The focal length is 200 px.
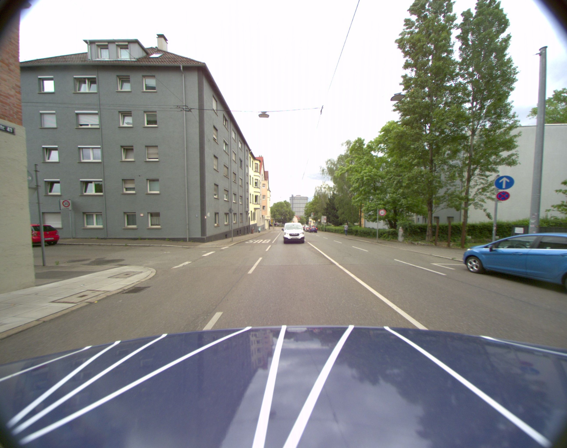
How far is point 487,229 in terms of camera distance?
721 inches

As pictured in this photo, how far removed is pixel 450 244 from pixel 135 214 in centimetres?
2498

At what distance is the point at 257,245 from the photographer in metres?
16.2

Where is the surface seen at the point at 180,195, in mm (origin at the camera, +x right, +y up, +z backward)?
(-8311, 2420, -15842)

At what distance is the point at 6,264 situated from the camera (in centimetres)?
463

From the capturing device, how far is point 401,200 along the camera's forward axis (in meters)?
21.3

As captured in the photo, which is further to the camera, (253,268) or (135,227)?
(135,227)

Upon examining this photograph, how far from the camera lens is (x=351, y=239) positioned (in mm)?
24581

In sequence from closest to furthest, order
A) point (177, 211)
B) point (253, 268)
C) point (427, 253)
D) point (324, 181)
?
point (253, 268) < point (427, 253) < point (177, 211) < point (324, 181)

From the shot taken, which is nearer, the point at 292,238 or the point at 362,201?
the point at 292,238

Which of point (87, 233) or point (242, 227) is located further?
point (242, 227)

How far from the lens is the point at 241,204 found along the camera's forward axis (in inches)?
1142

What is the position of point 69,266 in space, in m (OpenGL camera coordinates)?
(-9.55, -1.76, -8.83)

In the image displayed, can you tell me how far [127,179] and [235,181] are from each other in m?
11.9

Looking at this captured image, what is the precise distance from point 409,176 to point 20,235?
19977mm

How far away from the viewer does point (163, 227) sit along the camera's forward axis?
16.0 metres

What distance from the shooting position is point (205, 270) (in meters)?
7.82

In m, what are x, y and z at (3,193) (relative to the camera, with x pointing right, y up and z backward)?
(-6.45, 0.75, -4.56)

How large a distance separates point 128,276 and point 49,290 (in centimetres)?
182

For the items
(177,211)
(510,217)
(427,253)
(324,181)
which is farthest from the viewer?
(324,181)

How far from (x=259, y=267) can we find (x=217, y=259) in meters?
3.21

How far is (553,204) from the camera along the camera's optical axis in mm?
21369

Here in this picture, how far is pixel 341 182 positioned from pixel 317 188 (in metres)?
29.7
